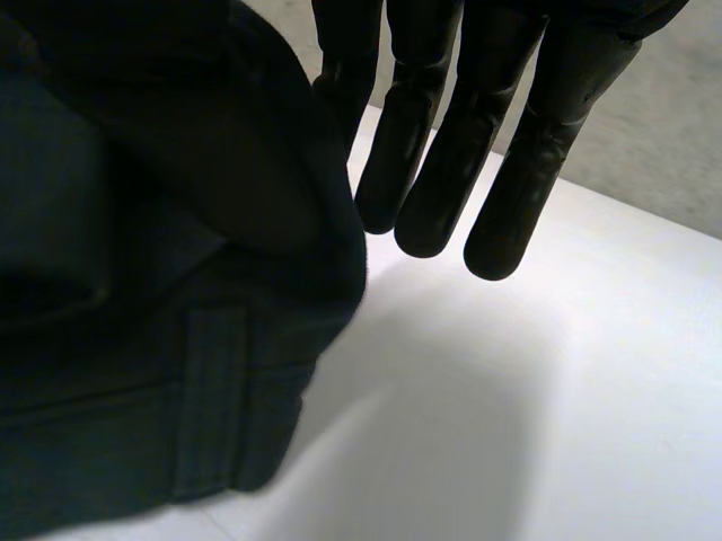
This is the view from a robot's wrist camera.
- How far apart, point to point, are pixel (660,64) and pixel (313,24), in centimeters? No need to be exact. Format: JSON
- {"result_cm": 46}
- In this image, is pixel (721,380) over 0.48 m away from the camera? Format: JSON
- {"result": false}
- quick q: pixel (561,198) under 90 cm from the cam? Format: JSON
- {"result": true}
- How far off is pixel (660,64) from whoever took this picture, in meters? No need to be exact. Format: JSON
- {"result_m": 0.46}
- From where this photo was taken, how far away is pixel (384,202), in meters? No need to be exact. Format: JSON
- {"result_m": 0.13}
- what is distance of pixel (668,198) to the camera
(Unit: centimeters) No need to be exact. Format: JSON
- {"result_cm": 49}
